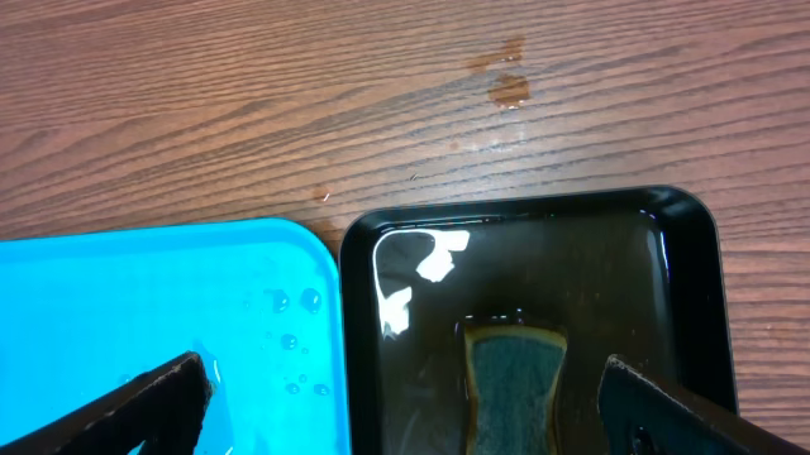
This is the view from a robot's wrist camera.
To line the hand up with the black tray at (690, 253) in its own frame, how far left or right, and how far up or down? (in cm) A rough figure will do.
15 to the right / 3 down

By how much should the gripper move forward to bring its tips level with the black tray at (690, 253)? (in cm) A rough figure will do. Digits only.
12

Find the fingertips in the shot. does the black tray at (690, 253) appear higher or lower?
higher

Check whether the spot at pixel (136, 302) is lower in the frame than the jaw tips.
no

